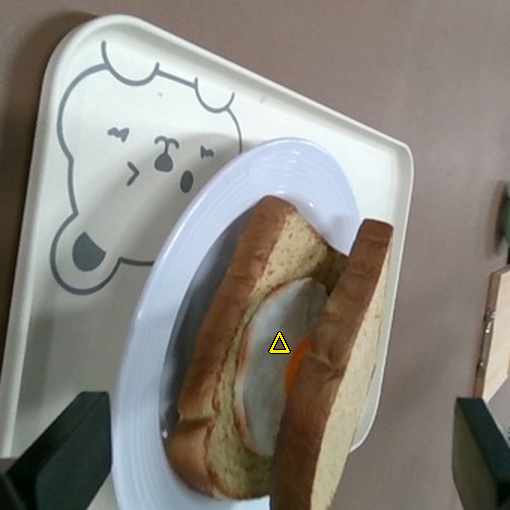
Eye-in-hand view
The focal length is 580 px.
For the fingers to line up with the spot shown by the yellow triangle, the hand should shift 1cm left.
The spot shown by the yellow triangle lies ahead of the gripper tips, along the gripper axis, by 13cm.
